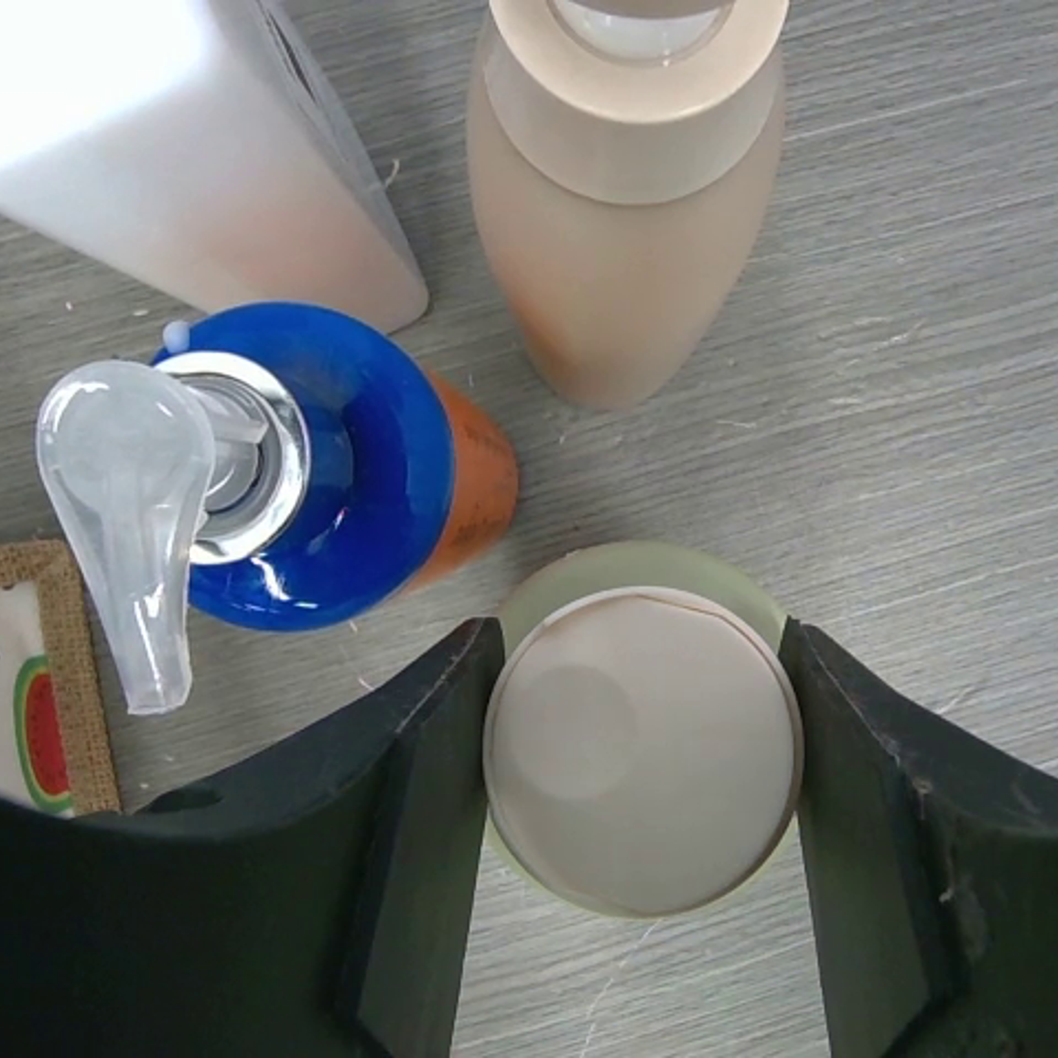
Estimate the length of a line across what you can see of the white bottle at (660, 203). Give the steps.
Actual span ≈ 5.4 cm
Edge pixels: (474, 203), (765, 203)
Apparent span = 765 − 474 = 291 px
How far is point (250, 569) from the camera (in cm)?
13.3
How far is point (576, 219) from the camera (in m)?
0.143
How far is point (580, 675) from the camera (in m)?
0.127
